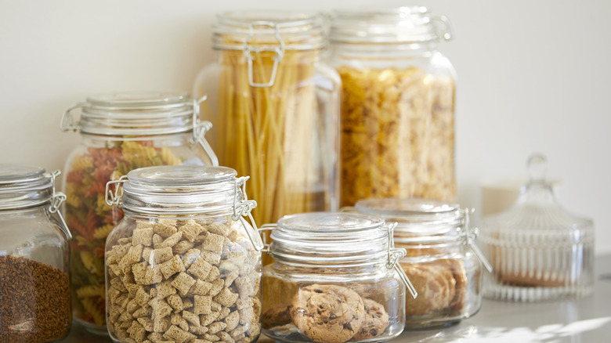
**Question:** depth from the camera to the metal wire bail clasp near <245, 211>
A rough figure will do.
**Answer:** The depth is 0.90 metres.

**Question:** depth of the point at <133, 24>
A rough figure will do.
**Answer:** The depth is 1.03 metres.

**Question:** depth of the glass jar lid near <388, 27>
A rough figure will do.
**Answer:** The depth is 1.08 metres.

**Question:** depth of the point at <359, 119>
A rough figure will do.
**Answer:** The depth is 1.06 metres.

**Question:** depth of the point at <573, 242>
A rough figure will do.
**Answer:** The depth is 1.11 metres.

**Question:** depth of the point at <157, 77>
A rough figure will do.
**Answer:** The depth is 1.05 metres.

